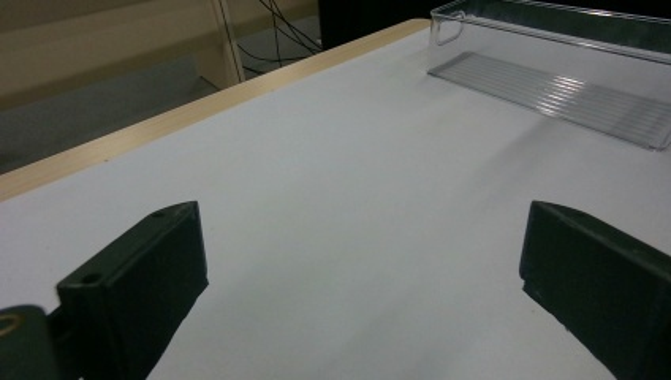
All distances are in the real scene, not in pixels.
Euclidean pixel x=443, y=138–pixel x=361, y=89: 13.7cm
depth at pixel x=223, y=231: 26.3cm
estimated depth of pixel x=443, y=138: 34.2cm
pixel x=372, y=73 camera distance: 46.2cm
